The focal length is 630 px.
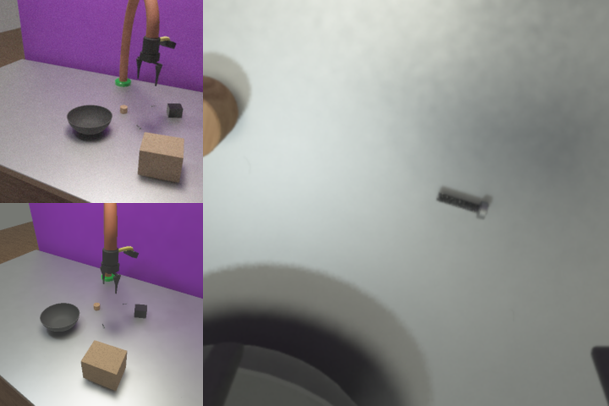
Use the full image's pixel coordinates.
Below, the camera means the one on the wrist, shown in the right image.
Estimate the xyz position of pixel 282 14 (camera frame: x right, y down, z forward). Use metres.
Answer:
(-0.057, -0.087, 0.293)

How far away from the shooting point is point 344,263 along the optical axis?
34.9cm

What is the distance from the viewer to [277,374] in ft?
1.020

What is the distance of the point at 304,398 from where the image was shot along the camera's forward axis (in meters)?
0.388

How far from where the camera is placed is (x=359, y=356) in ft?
1.235

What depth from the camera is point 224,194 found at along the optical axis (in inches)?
13.21

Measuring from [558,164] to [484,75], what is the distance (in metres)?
0.059

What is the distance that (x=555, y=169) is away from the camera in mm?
317

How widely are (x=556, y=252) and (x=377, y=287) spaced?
10.1 centimetres

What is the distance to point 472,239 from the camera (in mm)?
338

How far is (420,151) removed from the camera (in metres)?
0.318

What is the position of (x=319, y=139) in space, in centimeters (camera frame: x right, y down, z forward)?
(-4.4, -3.2, 31.9)

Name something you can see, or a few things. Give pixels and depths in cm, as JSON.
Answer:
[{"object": "bolt", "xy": [465, 205], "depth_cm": 32.2}]
